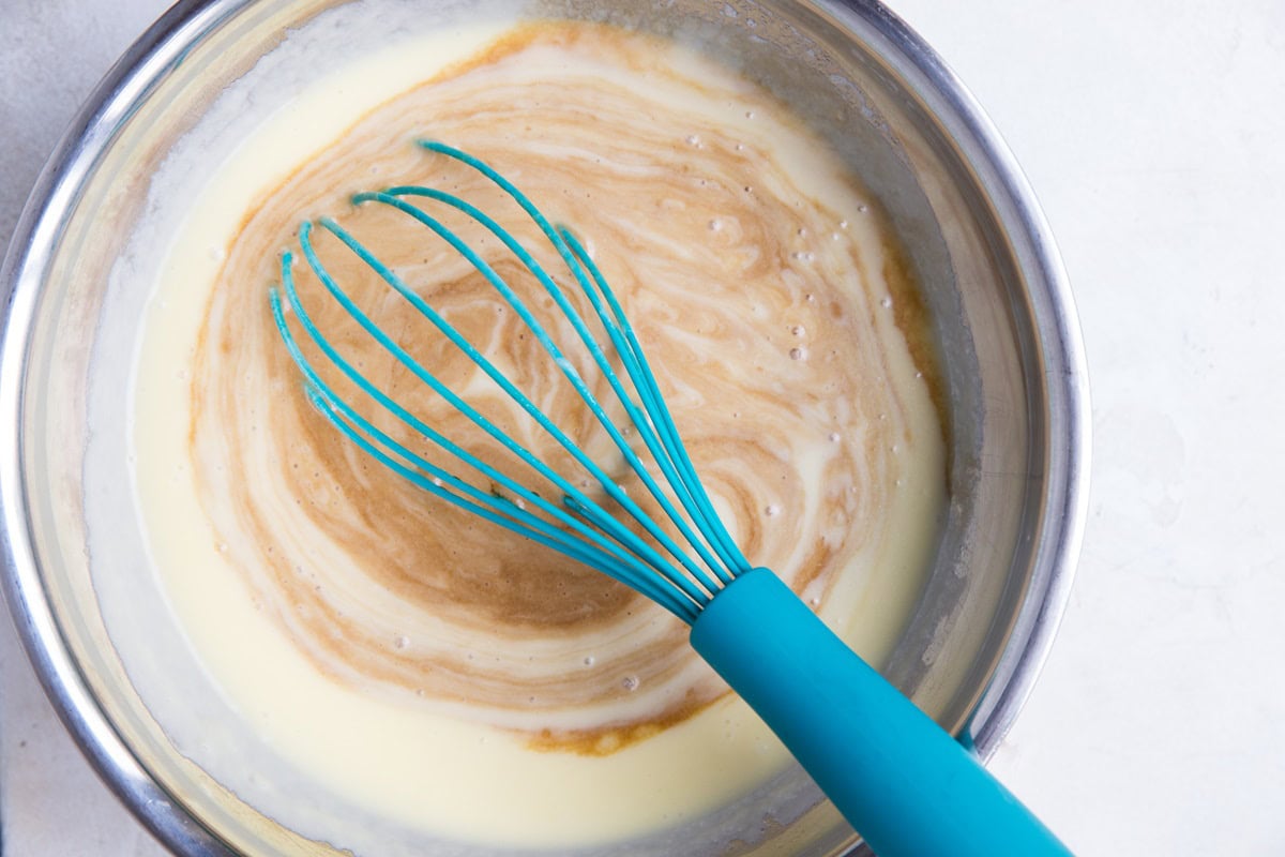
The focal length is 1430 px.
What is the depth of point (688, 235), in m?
0.357
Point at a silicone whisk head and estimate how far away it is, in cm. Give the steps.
Location: (486, 484)
Edge pixels: (304, 223), (725, 585)
Apparent size = sqrt((725 - 304)^2 + (585 - 223)^2) = 555 px
Real size: about 12.8 cm
Distance from the camera = focal length * real size / apparent size = 1430 * 12.8 / 555 = 33.0 cm
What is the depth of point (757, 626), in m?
0.301
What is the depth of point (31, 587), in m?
0.305
